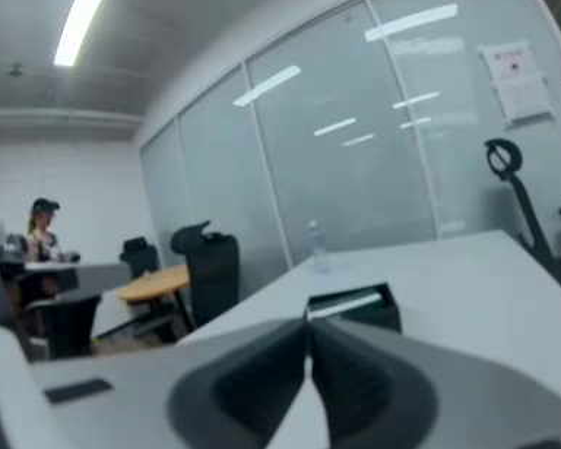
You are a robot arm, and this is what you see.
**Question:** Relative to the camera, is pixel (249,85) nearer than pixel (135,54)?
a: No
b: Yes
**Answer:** b: Yes

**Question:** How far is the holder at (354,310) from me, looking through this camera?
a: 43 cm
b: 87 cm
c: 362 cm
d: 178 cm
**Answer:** a: 43 cm

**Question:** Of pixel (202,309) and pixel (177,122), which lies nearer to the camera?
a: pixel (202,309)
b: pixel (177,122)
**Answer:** a: pixel (202,309)

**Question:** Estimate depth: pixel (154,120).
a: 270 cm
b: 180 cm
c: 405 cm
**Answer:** a: 270 cm

